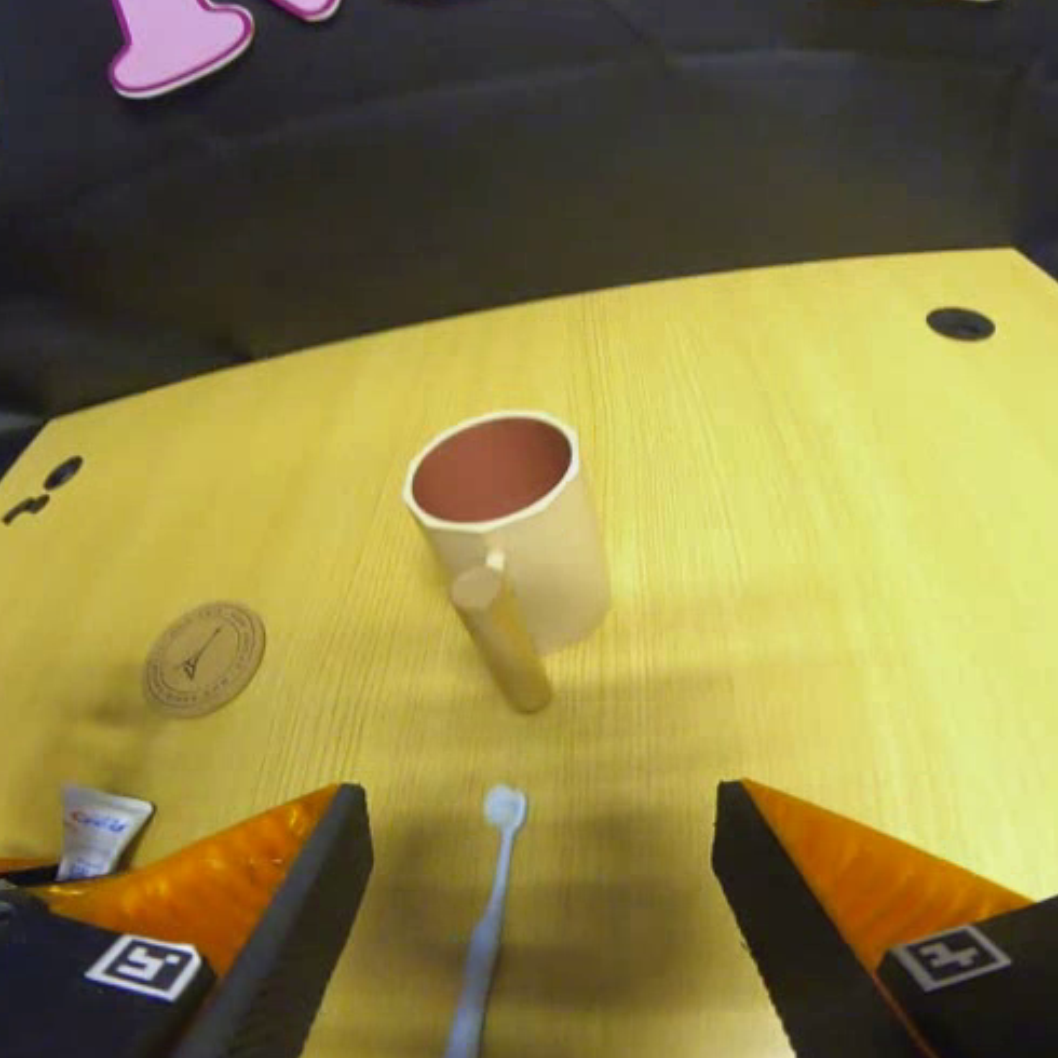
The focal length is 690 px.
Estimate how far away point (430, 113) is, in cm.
42.7
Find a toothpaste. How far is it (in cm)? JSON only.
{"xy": [109, 815], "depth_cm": 28.4}
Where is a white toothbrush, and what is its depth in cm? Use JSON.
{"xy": [502, 808], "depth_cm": 26.0}
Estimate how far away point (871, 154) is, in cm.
44.1
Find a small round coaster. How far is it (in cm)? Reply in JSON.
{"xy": [214, 642], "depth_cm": 37.9}
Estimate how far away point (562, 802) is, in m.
0.258
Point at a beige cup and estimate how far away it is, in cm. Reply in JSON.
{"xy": [493, 484], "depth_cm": 32.8}
